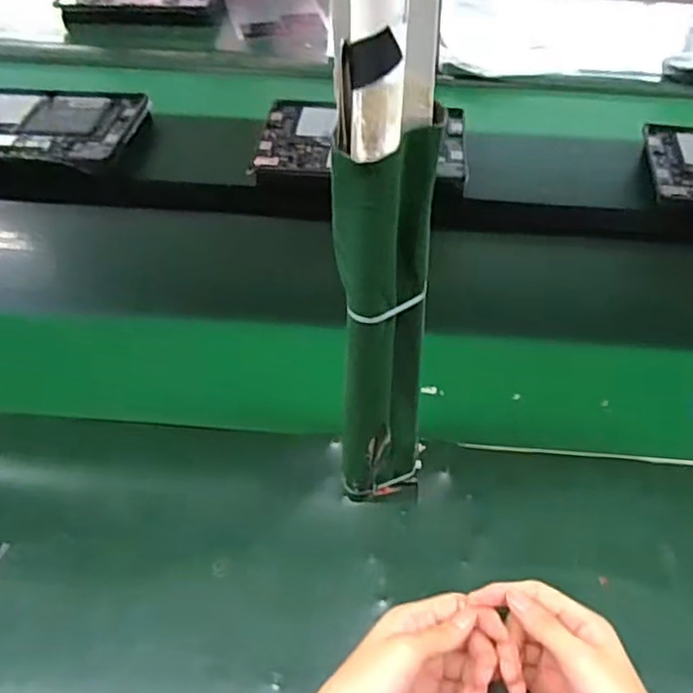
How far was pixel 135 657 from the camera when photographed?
0.41m

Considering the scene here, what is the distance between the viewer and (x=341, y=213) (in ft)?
0.94

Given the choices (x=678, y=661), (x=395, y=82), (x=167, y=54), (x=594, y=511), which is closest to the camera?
(x=395, y=82)

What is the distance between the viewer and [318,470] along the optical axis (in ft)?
1.60

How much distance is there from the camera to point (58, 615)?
0.44 m

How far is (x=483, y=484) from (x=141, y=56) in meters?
0.96

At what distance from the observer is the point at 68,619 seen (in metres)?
0.44

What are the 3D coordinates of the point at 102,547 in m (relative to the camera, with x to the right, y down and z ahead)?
(-0.177, 0.149, 0.471)

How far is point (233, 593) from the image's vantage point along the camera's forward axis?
0.44m

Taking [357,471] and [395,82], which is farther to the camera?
[357,471]

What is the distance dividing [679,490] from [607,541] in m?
0.08

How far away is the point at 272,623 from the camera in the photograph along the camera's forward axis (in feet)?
1.39

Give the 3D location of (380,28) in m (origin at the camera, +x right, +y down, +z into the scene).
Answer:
(0.013, -0.108, 0.218)

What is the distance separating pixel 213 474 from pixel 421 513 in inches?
6.41

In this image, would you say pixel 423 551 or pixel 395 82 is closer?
pixel 395 82

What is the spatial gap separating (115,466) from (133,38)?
0.83 m

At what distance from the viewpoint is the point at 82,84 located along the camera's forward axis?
1.10 m

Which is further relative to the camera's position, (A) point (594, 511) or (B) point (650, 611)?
(A) point (594, 511)

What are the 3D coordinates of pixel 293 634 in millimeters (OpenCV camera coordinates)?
(-35, 195, 418)

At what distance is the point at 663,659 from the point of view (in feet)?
1.28

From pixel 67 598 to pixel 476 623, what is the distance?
0.28m

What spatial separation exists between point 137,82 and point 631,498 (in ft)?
3.41

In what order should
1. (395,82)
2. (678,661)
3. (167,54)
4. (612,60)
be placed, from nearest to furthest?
1. (395,82)
2. (678,661)
3. (612,60)
4. (167,54)
